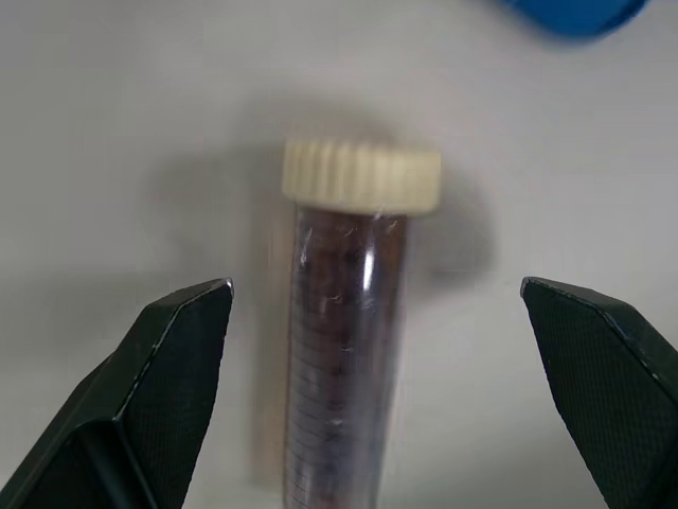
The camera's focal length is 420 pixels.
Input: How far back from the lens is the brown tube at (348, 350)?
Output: 9.8 cm
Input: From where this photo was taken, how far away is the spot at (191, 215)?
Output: 11.4 cm
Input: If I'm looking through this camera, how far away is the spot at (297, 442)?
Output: 10.9 cm
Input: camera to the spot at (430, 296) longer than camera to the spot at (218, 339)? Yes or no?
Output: Yes
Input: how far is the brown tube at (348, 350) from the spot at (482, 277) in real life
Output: 4.7 cm
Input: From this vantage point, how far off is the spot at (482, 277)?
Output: 11.9 cm
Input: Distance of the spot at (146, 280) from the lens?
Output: 11.9 cm
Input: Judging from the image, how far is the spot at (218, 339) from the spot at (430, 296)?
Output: 6.0 cm
